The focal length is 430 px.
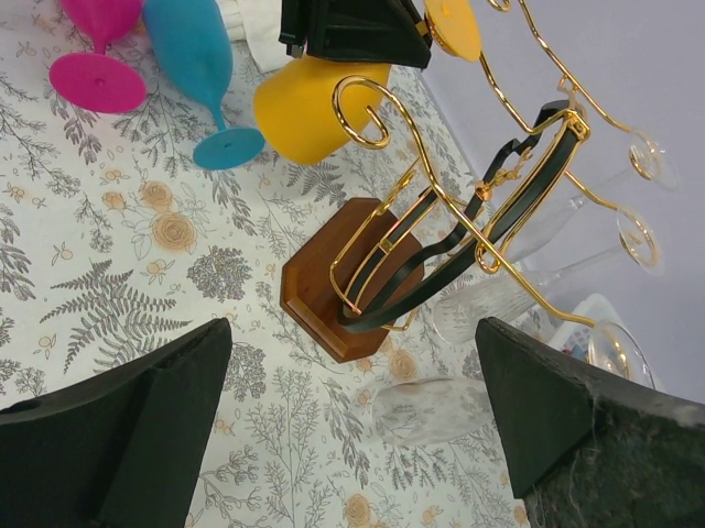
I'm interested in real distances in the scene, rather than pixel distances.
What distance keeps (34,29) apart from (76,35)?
0.033 metres

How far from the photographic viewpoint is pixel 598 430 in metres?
0.075

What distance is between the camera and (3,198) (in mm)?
341

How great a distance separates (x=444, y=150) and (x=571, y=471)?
2.270 feet

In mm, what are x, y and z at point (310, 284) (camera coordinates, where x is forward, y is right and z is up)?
(457, -49, -16)

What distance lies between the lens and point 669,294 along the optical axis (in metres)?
0.607

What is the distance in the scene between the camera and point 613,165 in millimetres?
616

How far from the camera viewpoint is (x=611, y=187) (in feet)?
2.050

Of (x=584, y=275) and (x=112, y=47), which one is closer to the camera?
(x=112, y=47)

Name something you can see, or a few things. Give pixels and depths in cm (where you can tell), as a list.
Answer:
- yellow bowl [308, 105]: 32.6 cm
- pink glass [99, 66]
- blue glass [204, 66]

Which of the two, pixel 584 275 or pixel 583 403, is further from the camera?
pixel 584 275

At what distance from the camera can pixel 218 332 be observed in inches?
5.31

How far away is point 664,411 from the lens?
6.5 cm

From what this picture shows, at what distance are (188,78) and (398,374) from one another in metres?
0.386

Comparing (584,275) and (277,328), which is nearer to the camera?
(277,328)

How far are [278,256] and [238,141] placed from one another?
0.409 feet

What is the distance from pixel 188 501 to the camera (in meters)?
0.113

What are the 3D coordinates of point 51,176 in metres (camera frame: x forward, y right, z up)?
(0.366, -0.262, 0.080)
